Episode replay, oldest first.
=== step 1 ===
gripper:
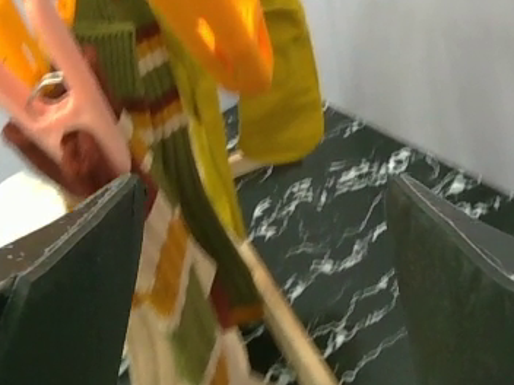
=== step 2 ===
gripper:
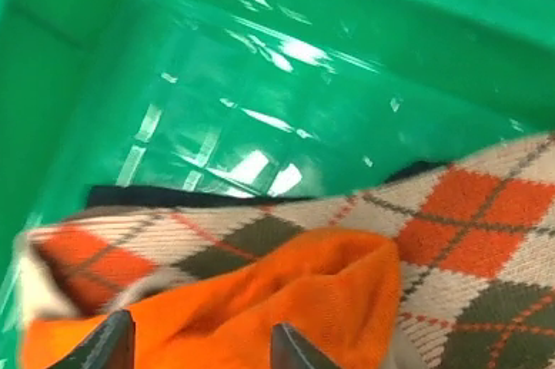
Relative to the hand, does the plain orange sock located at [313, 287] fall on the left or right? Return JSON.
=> {"estimate": "right"}
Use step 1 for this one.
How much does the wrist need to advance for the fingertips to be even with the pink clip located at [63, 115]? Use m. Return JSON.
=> {"estimate_m": 0.019}
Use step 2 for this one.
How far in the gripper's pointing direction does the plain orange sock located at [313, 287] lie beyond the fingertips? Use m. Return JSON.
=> {"estimate_m": 0.015}
